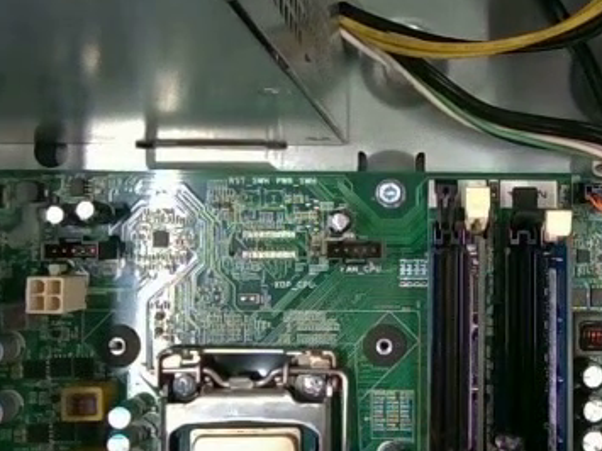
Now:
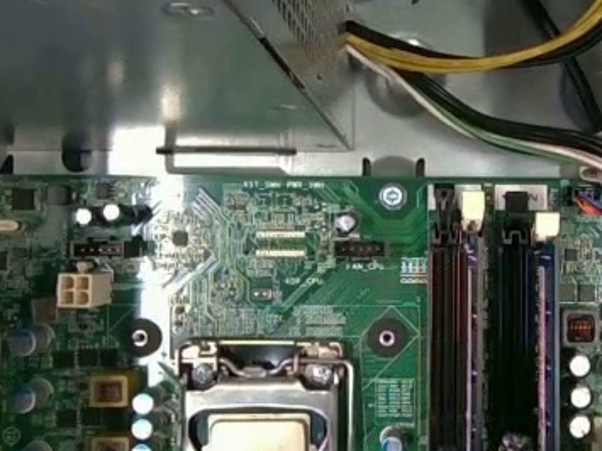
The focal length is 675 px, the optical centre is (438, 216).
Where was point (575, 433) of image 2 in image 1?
[588, 449]
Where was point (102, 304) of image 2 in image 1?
[76, 309]
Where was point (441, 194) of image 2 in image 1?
[443, 190]
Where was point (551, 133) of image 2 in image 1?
[562, 124]
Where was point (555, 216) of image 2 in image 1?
[567, 214]
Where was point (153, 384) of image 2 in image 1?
[131, 395]
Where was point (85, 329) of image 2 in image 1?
[58, 337]
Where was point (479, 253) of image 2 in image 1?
[482, 255]
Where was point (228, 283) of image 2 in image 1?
[212, 287]
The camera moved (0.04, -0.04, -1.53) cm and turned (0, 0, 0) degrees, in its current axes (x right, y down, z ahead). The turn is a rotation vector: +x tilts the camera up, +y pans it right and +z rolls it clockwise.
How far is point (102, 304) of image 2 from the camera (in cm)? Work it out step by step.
Match in image 1: (76, 309)
Lens distortion: small
Without the rotation = (76, 309) rotated by (0, 0, 0) degrees = (76, 309)
Parallax in x = 76 − 102 = -26 px
Pixels from centre = 76 − 438 = -362 px
Depth = (focal length × move right − pixels from centre × move ahead) / parallax = (675 × 0.04 − (-362) × (-1.53)) / (-26) = (27 − 553.86) / (-26) = -526.86 / (-26) = 20.3 cm
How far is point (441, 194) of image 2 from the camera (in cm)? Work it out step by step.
Match in image 1: (443, 190)
Lens distortion: small
Without the rotation = (443, 190) rotated by (0, 0, 0) degrees = (443, 190)
Parallax in y = 190 − 194 = -4 px, too small to triangulate
Estimated depth ≈ 20.4 cm
